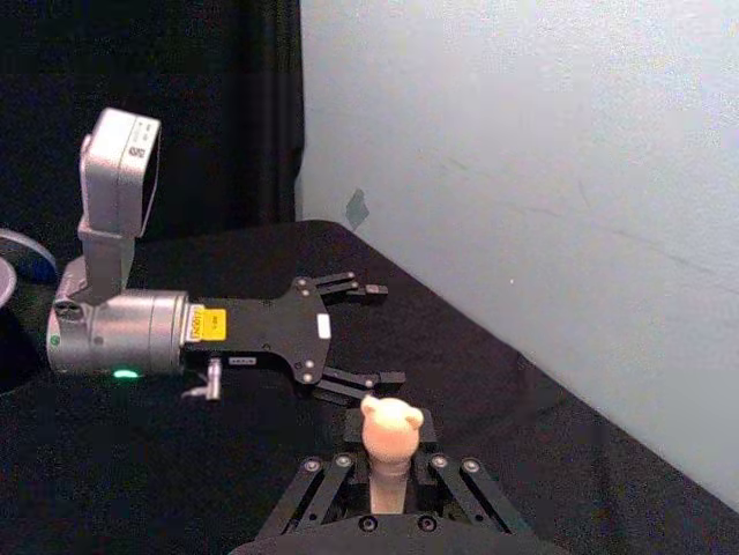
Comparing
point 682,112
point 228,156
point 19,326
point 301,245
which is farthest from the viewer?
point 228,156

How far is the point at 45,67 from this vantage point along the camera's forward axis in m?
0.695

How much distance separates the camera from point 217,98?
82.7 centimetres

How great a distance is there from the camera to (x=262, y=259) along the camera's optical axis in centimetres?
68.6

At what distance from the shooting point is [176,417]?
0.402m

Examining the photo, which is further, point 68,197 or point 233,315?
point 68,197

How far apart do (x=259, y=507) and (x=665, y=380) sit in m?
0.363

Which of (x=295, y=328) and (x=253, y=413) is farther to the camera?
(x=253, y=413)

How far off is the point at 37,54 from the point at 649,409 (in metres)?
0.932

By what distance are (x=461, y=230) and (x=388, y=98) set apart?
22.7cm

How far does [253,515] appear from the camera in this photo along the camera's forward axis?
33.0 cm

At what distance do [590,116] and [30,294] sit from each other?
1.510ft

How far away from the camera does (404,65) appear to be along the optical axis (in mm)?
610

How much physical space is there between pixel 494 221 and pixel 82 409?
1.514 ft

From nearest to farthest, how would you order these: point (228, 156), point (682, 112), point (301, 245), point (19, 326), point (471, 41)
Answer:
point (19, 326) → point (682, 112) → point (471, 41) → point (301, 245) → point (228, 156)

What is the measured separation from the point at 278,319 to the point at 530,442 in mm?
262

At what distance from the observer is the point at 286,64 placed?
818 millimetres

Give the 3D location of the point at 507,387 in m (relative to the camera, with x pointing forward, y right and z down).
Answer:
(0.477, 0.148, 0.116)

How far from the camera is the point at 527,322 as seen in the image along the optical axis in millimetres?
522

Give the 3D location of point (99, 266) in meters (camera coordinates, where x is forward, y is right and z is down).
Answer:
(0.228, -0.135, -0.006)

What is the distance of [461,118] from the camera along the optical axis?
547mm

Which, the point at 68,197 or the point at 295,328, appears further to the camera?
the point at 68,197

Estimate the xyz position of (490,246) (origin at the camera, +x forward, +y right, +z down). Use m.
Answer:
(0.547, 0.149, -0.037)
